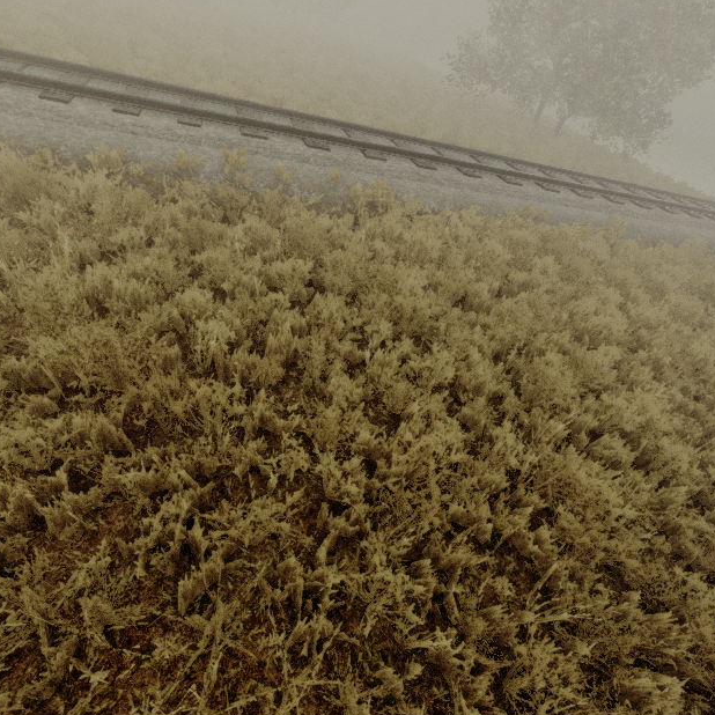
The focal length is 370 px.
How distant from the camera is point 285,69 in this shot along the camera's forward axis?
16.2 metres

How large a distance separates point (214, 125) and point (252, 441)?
7.29 metres

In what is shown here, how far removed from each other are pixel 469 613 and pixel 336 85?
19.6 meters

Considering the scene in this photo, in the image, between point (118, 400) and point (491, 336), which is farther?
point (491, 336)

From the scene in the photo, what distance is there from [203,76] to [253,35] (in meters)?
13.3

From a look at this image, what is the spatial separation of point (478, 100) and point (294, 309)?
2799cm

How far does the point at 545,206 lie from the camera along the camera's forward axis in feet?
32.6

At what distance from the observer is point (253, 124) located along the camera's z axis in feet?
26.1

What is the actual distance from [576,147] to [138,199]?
75.9ft

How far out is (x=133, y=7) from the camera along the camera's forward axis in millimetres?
18893

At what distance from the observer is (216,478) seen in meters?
3.15

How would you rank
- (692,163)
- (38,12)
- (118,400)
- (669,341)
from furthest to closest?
(692,163), (38,12), (669,341), (118,400)

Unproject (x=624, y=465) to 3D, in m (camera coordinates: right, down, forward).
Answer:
(2.95, 1.20, 4.09)

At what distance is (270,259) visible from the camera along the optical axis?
5527 mm

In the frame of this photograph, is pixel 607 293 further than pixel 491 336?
Yes

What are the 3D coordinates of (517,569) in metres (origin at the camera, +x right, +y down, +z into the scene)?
(1.39, 1.84, 3.20)

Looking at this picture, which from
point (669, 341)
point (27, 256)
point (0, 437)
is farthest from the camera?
point (669, 341)

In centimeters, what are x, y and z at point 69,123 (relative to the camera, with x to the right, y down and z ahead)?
(-492, -401, 635)

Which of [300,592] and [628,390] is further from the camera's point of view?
[628,390]

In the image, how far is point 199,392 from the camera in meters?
3.15

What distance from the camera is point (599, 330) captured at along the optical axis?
6.04 meters

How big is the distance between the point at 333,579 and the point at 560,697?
1.68 m

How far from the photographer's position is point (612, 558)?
2.94 metres
